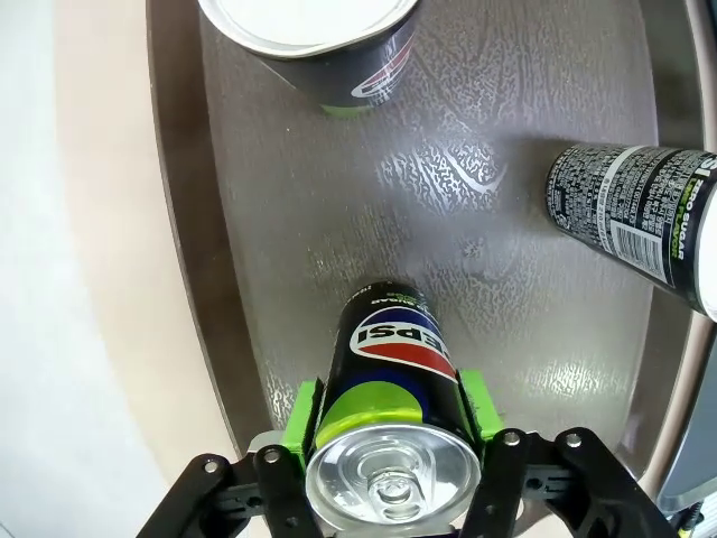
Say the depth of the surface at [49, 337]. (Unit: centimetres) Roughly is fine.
The surface at [49, 337] lies at roughly 23 centimetres from the camera.

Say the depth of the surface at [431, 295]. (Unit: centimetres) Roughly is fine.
The surface at [431, 295] lies at roughly 21 centimetres from the camera.

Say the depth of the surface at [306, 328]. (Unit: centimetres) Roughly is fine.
The surface at [306, 328] lies at roughly 22 centimetres from the camera.

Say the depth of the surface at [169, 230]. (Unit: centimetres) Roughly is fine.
The surface at [169, 230] lies at roughly 20 centimetres from the camera.

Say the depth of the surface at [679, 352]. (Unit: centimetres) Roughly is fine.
The surface at [679, 352] lies at roughly 20 centimetres from the camera.

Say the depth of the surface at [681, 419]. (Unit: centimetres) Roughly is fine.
The surface at [681, 419] lies at roughly 26 centimetres from the camera.

